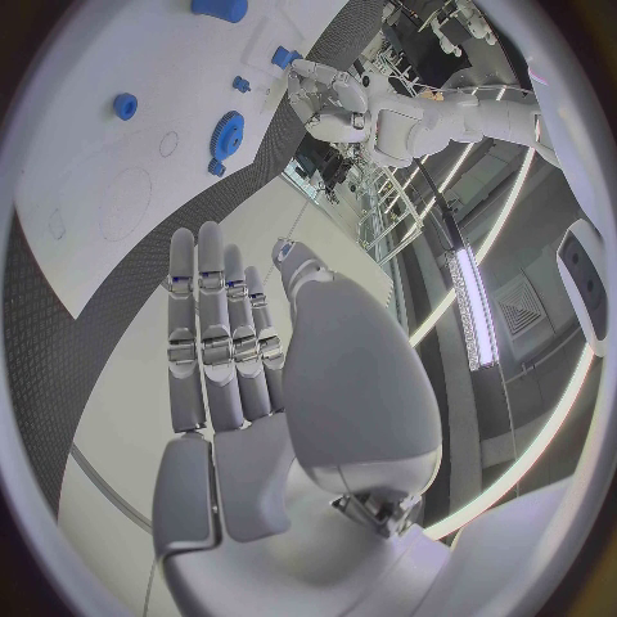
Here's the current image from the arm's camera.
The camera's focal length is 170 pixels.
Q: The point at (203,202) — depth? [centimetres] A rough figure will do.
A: 27 centimetres.
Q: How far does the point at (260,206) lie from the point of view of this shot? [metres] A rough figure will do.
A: 1.21 metres.
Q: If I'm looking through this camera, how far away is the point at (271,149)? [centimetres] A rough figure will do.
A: 40 centimetres.
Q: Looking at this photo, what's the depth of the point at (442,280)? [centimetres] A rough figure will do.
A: 227 centimetres.
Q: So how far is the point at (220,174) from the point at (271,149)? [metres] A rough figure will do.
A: 0.27 metres.
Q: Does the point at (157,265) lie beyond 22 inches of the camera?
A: No.
